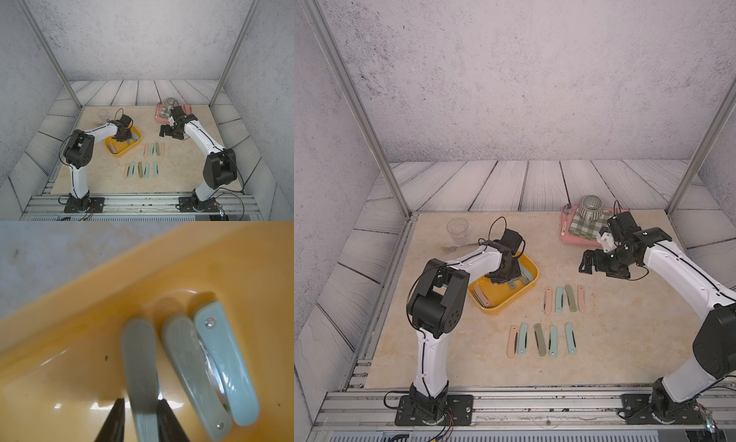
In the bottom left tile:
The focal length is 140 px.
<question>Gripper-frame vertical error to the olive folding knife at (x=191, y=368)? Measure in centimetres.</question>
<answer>Roughly 2 cm up.</answer>
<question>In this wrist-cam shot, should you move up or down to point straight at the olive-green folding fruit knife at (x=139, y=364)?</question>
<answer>Needs to go up.</answer>
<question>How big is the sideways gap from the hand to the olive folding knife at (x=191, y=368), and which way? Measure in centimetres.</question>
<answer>4 cm to the right to line up with the olive folding knife at (x=191, y=368).</answer>
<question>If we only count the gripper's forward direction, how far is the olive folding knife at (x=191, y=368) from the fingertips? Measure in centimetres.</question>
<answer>That'd be 1 cm.</answer>
